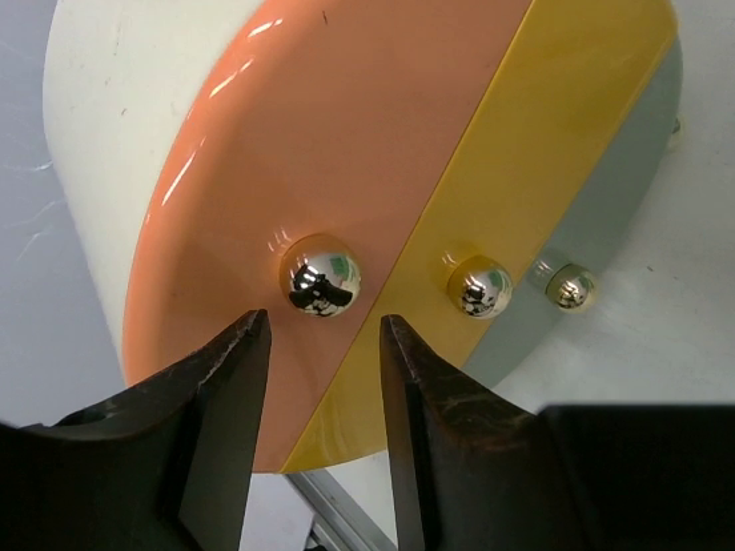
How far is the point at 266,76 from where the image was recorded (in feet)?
0.37

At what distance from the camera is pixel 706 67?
10.26 inches

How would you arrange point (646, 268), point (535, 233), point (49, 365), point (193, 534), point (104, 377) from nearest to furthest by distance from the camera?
point (193, 534)
point (535, 233)
point (646, 268)
point (49, 365)
point (104, 377)

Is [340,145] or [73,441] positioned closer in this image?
[73,441]

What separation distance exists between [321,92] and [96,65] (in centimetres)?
9.3

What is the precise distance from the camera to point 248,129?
0.384 feet

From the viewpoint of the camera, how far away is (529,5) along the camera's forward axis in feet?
0.45

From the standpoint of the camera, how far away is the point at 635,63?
0.586ft

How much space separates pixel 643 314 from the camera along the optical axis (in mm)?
281

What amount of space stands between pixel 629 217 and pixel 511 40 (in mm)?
163

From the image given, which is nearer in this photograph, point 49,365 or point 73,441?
point 73,441

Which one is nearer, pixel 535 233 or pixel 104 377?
pixel 535 233

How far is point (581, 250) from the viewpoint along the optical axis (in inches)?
10.03

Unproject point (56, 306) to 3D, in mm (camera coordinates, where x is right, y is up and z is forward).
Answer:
(-280, -28, 455)

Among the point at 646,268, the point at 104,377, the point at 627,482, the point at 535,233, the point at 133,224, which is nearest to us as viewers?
the point at 627,482

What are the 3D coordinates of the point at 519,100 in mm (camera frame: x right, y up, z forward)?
(45, 52, 157)

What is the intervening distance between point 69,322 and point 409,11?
463 mm

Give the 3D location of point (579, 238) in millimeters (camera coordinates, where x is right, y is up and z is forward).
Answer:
(98, 17, 245)

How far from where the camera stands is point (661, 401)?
275mm

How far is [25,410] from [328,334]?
0.44 meters

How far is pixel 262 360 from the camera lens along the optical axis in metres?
0.14

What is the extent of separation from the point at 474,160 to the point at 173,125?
8.9 centimetres

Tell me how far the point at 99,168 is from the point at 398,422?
12.0 centimetres
